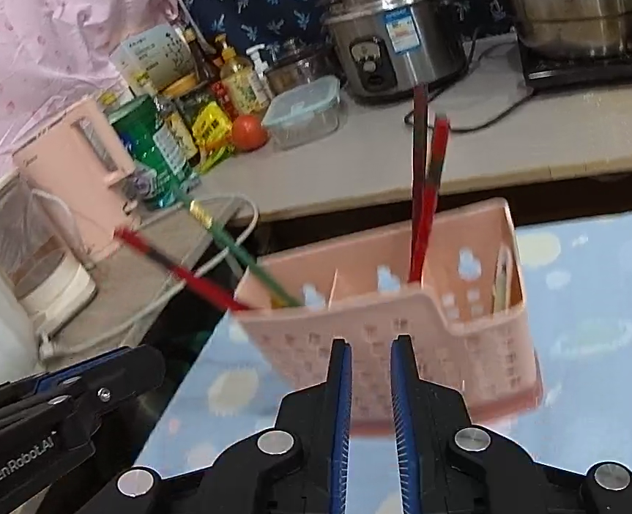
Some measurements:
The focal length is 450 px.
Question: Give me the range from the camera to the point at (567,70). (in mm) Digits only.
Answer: 562

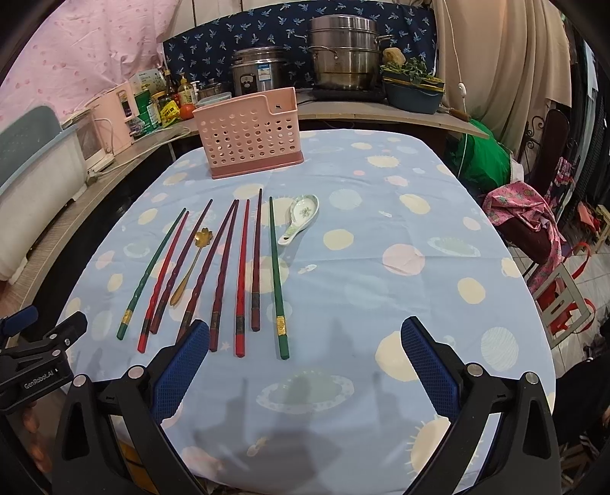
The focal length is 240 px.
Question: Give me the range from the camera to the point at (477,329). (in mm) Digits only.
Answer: 175

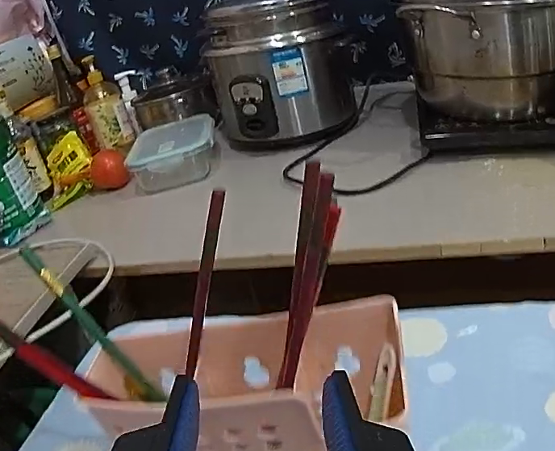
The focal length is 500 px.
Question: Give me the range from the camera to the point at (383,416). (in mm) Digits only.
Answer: 283

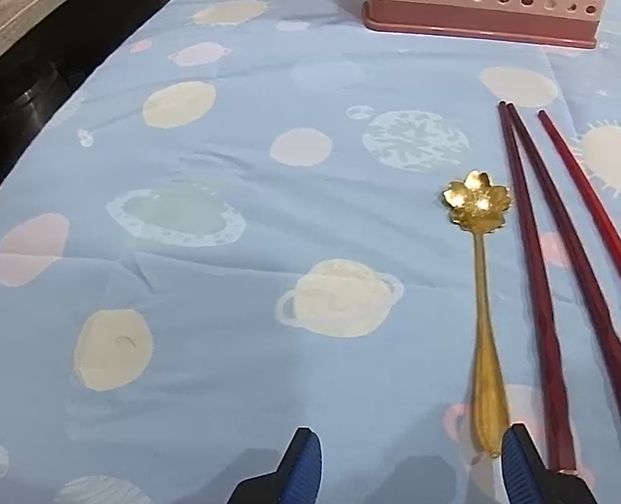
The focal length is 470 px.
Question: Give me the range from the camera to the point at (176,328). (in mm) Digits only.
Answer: 167

